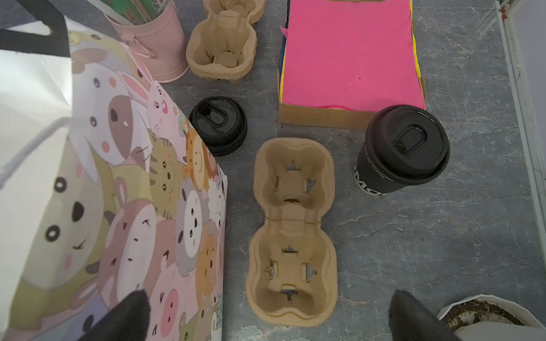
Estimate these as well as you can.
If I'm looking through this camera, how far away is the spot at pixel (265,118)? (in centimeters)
43.7 centimeters, roughly.

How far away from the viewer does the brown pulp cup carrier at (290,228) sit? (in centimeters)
About 33.9 centimeters.

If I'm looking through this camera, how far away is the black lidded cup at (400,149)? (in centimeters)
Estimated at 29.3 centimeters.

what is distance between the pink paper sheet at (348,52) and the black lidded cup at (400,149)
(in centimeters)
Around 20.1 centimeters, point to point.

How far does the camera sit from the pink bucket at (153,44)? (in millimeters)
About 379 millimeters.

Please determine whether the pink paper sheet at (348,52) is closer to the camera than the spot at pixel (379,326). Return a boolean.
false

